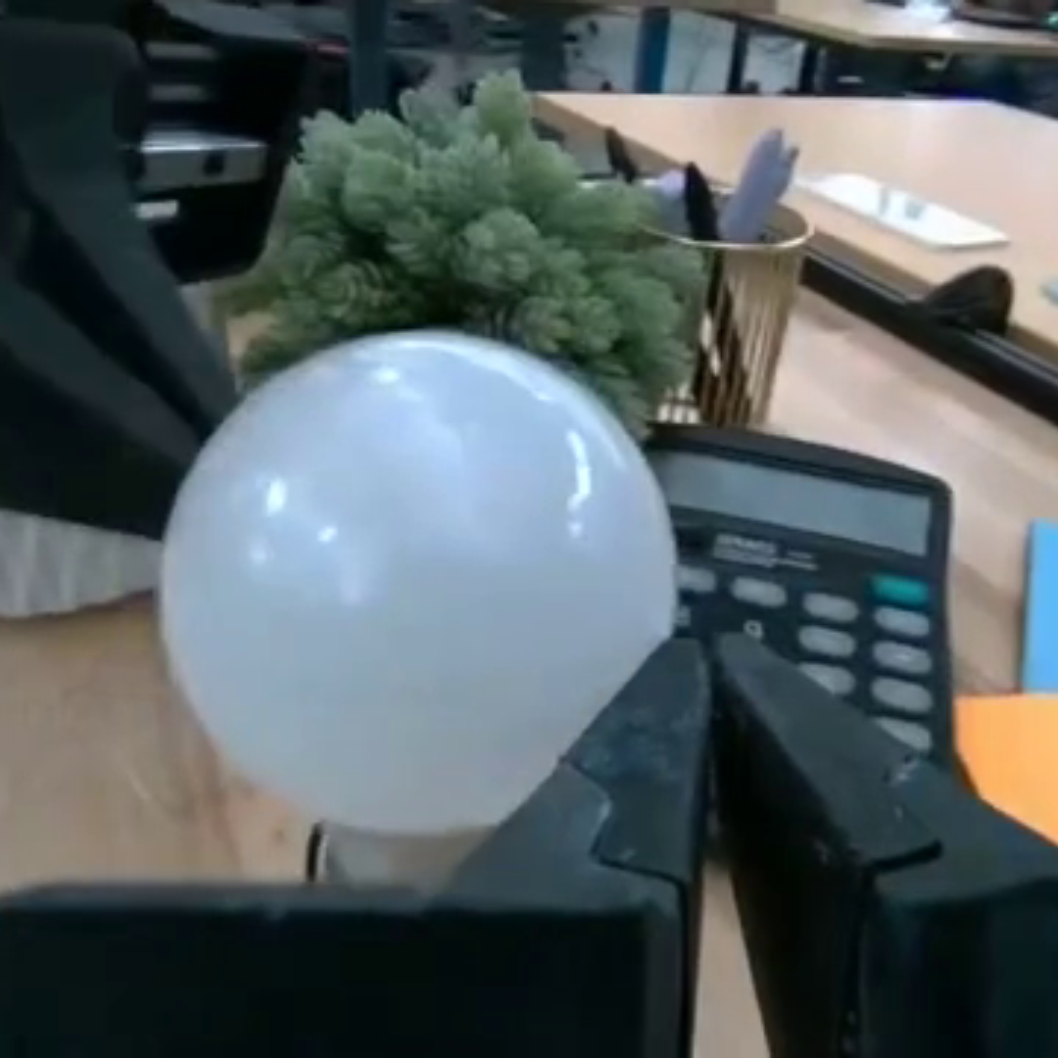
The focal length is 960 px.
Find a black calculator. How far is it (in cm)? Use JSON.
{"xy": [809, 518], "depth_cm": 31.2}
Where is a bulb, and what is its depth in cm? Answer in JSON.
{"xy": [418, 577], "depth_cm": 10.3}
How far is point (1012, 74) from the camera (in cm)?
247.9
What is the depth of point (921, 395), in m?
0.486
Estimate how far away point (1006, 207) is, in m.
0.809
